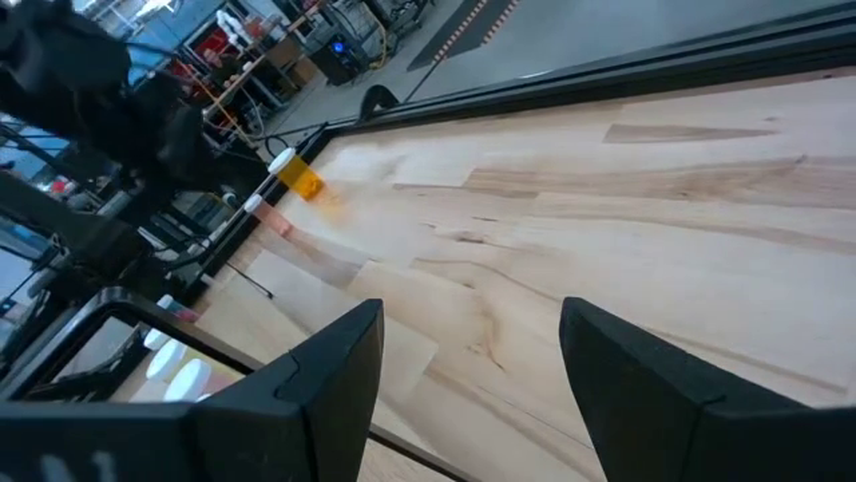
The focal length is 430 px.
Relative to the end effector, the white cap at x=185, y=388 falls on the left.
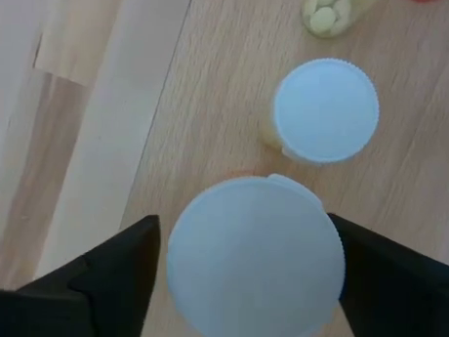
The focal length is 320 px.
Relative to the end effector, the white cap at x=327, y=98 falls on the right.
